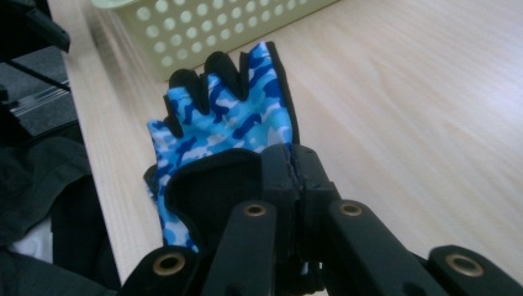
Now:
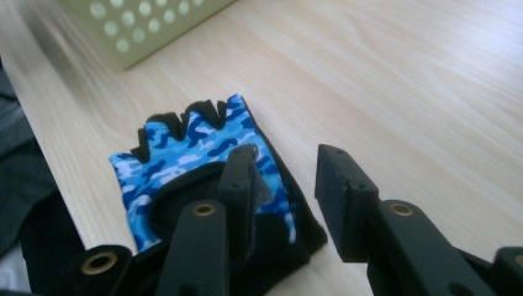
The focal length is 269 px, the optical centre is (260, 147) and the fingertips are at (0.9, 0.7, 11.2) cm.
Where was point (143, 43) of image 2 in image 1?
[184, 61]
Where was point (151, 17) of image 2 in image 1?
[195, 39]
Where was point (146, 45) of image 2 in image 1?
[186, 62]
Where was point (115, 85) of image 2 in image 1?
[154, 93]
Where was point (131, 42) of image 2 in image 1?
[174, 58]
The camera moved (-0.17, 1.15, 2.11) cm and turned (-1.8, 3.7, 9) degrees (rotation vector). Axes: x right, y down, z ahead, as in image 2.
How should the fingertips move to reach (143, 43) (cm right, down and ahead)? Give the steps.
Match in image 1: (184, 61)
Lens distortion: small
Corrected for the turn = (184, 61) rotated by (1.8, -3.7, -9) degrees = (150, 64)
Disparity in y = 64 - 43 = 21 px
Pixels from centre = 64 - 147 = -83 px
Depth = (focal length * move down - pixels from centre * move ahead) / disparity = (269 * 1.15 - (-83) * 2.11) / 21 = (309.35 - (-175.13)) / 21 = 484.48 / 21 = 23.1 cm
Right of the camera = (x - centre x) * depth / focal length = (143 - 260) * 23.1 / 269 = -10.0 cm
Down from the camera = (y - centre y) * depth / focal length = (43 - 147) * 23.1 / 269 = -8.9 cm
From the fingertips = (right, down, depth) - fingertips = (-10.0, -8.9, 23.1) - (0.9, 0.7, 11.2) = (-10.9, -9.6, 11.9) cm
Between the fingers? no
